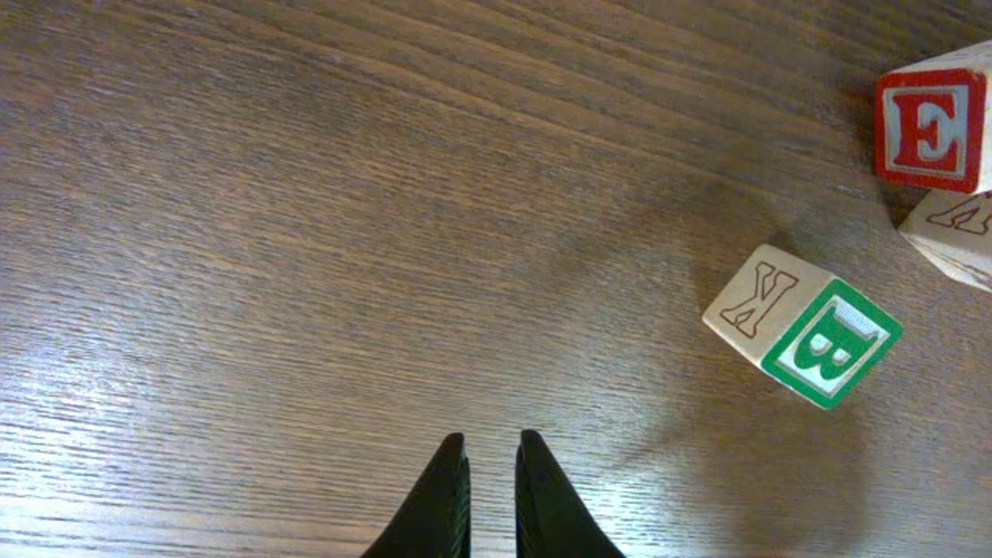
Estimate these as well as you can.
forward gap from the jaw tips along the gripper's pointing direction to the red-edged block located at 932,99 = 5.9 cm
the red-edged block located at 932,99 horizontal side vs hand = right
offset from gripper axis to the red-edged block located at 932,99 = right by 10.8 cm, up by 5.8 cm
